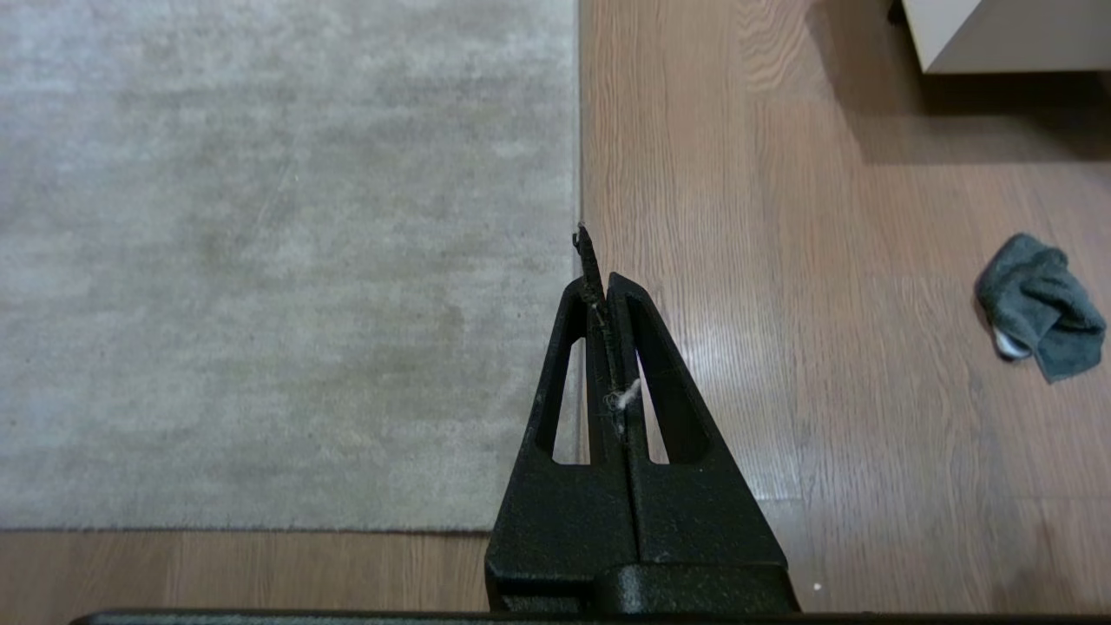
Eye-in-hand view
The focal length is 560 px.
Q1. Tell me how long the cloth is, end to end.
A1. ~0.186 m

